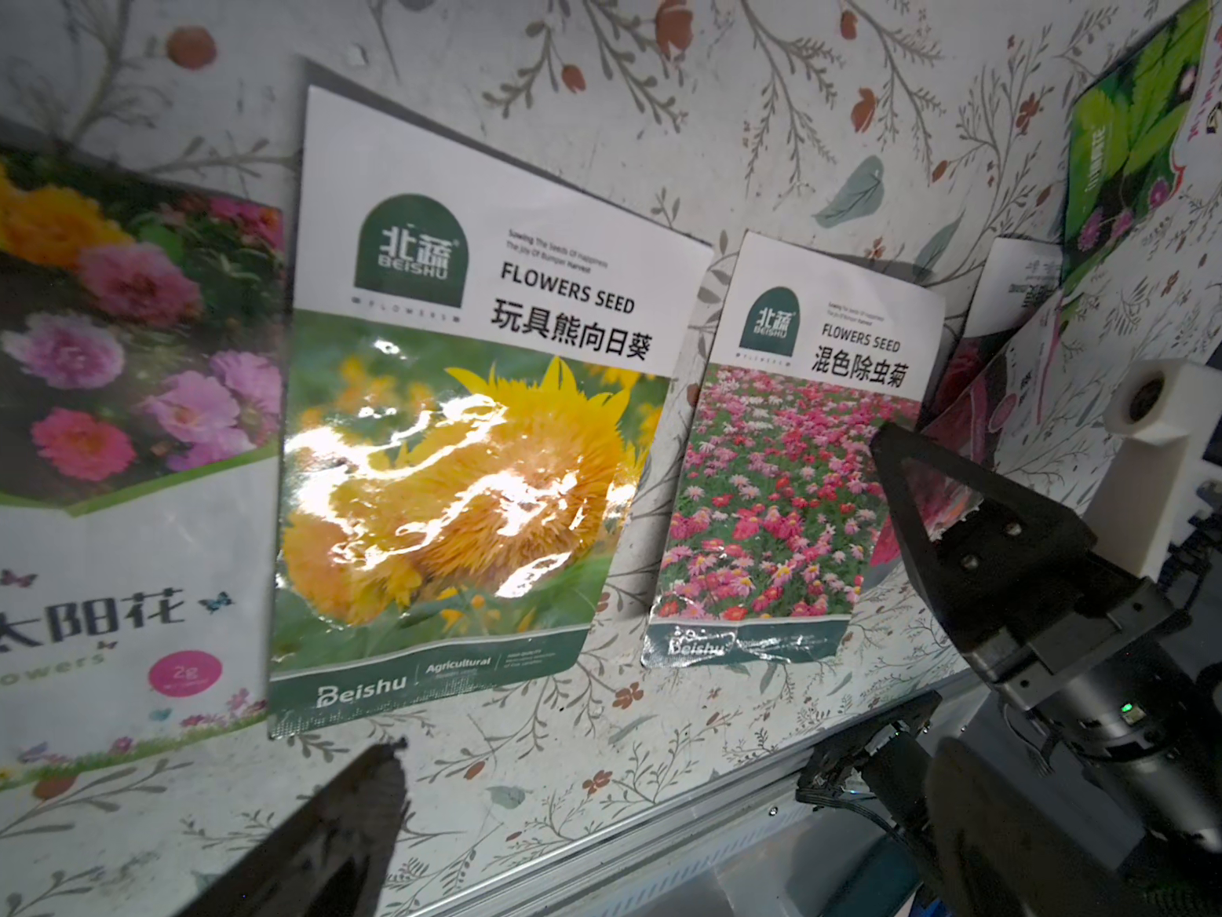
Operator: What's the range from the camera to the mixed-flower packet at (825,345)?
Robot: 22.2 centimeters
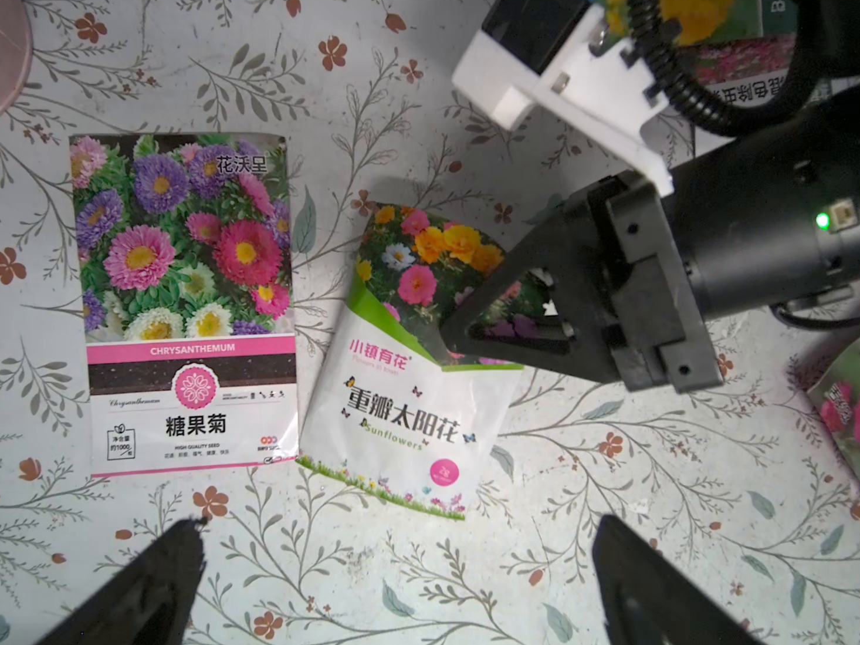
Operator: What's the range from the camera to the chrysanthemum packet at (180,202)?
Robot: 21.8 centimeters
